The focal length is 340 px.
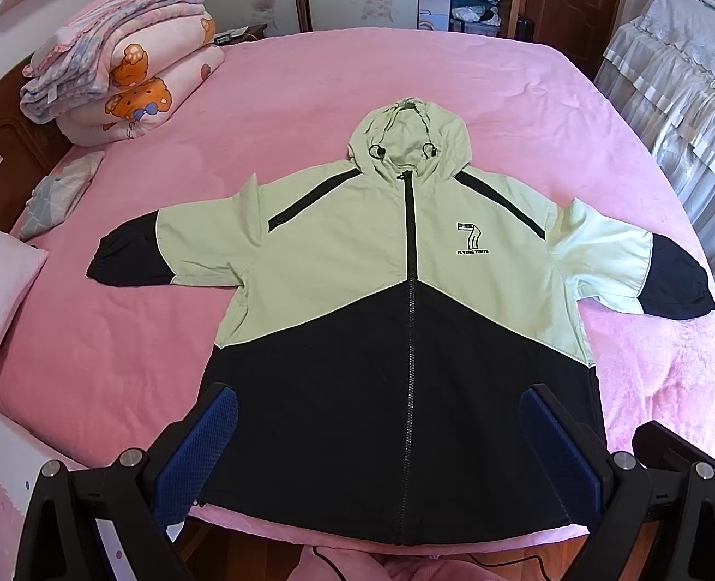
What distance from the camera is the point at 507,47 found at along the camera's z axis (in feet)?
3.515

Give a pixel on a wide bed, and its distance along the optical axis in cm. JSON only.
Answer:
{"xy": [321, 85], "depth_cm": 91.1}

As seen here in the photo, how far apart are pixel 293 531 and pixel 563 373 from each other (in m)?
0.428

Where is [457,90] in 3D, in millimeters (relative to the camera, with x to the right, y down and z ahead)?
(292, -599, 843)

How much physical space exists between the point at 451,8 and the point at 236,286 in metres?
2.474

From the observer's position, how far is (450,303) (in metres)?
0.474

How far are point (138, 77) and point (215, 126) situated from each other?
1.276ft

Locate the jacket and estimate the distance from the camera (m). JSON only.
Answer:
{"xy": [404, 304], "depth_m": 0.480}

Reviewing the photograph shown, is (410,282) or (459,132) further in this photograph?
(459,132)

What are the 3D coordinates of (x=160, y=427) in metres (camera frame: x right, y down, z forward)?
(-0.299, 0.205, 0.414)

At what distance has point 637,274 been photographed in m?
0.465

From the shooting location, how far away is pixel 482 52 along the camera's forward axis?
3.382ft

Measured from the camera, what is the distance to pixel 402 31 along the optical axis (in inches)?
46.43

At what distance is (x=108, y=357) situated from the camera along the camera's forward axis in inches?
19.05

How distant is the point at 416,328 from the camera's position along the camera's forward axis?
45.7cm

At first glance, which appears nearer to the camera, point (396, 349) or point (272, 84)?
point (396, 349)

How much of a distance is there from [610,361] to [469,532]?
1.087ft

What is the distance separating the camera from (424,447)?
37.4 cm

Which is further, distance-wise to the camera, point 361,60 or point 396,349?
point 361,60
